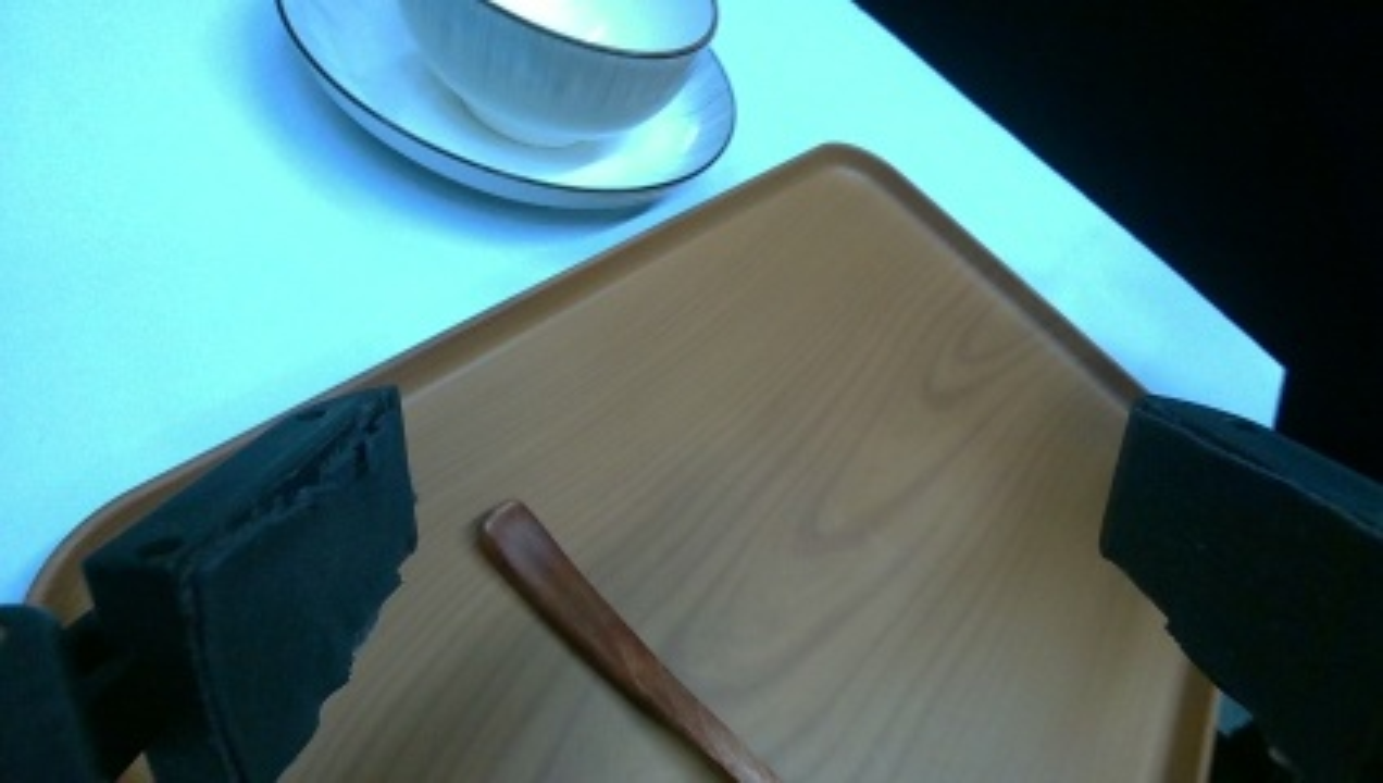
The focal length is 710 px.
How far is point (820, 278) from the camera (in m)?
0.310
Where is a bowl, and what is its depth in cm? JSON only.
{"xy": [562, 70], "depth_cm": 22.0}
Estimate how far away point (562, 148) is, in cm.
28.0
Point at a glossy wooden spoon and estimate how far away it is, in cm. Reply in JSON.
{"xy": [520, 546], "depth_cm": 18.8}
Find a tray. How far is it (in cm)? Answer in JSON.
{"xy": [794, 415], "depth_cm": 25.9}
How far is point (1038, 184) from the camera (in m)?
0.459
